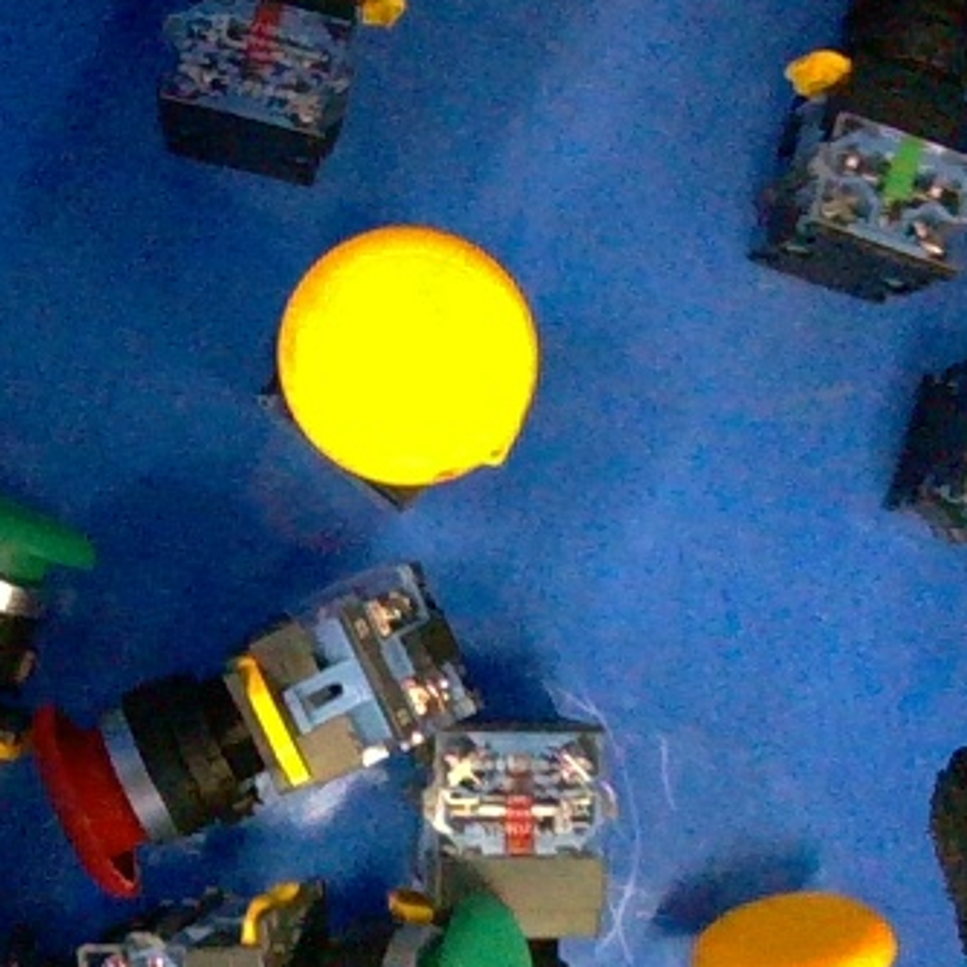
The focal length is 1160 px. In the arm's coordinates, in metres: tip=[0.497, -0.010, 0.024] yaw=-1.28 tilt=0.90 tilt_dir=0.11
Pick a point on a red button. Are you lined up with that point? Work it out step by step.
Red button: pixel (85, 800)
Going straight down, the gripper lands at: (220, 875)
Error right in the picture ≈ -0.027 m
Error up in the picture ≈ 0.009 m
Picture right, in the arm's axes = (cos(yaw), sin(yaw)) = (cos(-1.28), sin(-1.28)) = (0.287, -0.958)
Picture up, in the arm's axes = (-sin(yaw), cos(yaw)) = (0.958, 0.287)
Move = error right · picture right + error up · picture up = -0.027 · (0.287, -0.958) + 0.009 · (0.958, 0.287) = (0.001, 0.028) m
New position = tip + move = (0.497, -0.010) + (0.001, 0.028) = (0.498, 0.018) m
Distance to move = √(0.001² + 0.028²) = 0.028 m
Lined up (within 0.02 m)? 0.028 ≥ 0.02, so no
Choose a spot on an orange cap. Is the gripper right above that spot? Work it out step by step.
Orange cap: pixel (794, 959)
Going straight down, the gripper lands at: (220, 875)
Error right in the picture ≈ 0.098 m
Error up in the picture ≈ -0.014 m
Picture right, in the arm's axes = (cos(yaw), sin(yaw)) = (cos(-1.28), sin(-1.28)) = (0.287, -0.958)
Picture up, in the arm's axes = (-sin(yaw), cos(yaw)) = (0.958, 0.287)
Move = error right · picture right + error up · picture up = 0.098 · (0.287, -0.958) + (-0.014) · (0.958, 0.287) = (0.015, -0.098) m
New position = tip + move = (0.497, -0.010) + (0.015, -0.098) = (0.512, -0.108) m
Distance to move = √(0.015² + (-0.098)²) = 0.099 m
Lined up (within 0.02 m)? 0.099 ≥ 0.02, so no
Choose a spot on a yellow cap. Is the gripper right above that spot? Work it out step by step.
Yellow cap: pixel (410, 355)
Going straight down, the gripper lands at: (220, 875)
Error right in the picture ≈ 0.008 m
Error up in the picture ≈ 0.061 m
Picture right, in the arm's axes = (cos(yaw), sin(yaw)) = (cos(-1.28), sin(-1.28)) = (0.287, -0.958)
Picture up, in the arm's axes = (-sin(yaw), cos(yaw)) = (0.958, 0.287)
Move = error right · picture right + error up · picture up = 0.008 · (0.287, -0.958) + 0.061 · (0.958, 0.287) = (0.061, 0.010) m
New position = tip + move = (0.497, -0.010) + (0.061, 0.010) = (0.558, 0.000) m
Distance to move = √(0.061² + 0.010²) = 0.062 m
Lined up (within 0.02 m)? 0.062 ≥ 0.02, so no
